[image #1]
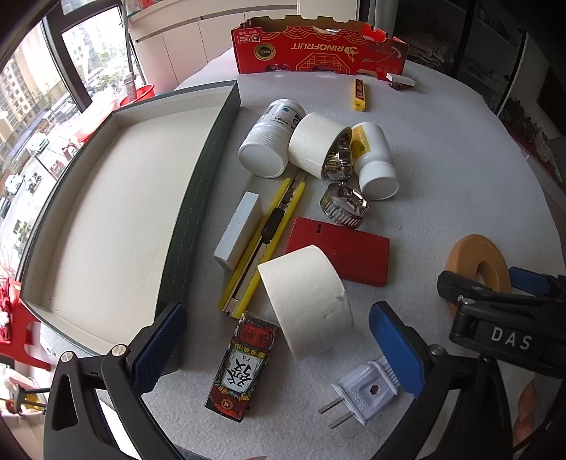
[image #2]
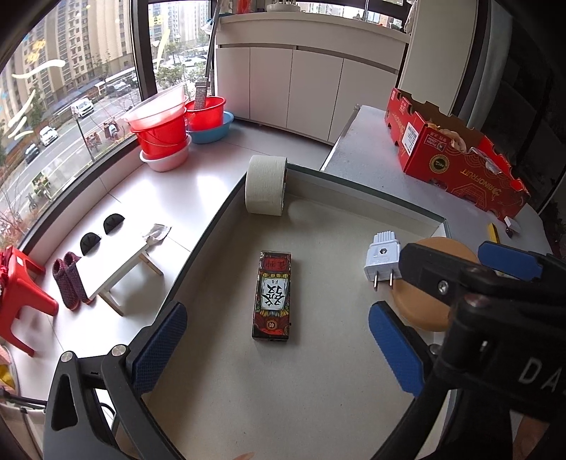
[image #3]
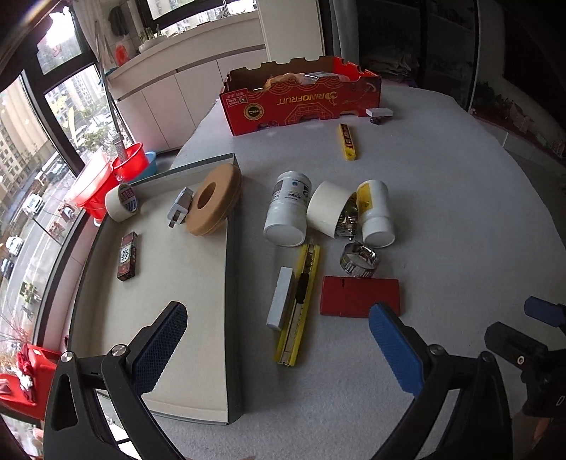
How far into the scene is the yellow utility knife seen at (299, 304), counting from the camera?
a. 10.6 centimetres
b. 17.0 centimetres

b

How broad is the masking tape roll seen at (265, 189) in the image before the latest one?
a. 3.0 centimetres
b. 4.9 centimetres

a

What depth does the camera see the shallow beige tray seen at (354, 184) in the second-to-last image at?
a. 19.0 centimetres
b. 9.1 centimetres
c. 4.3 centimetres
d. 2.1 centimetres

a

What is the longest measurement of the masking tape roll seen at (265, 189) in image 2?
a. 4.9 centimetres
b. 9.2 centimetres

a

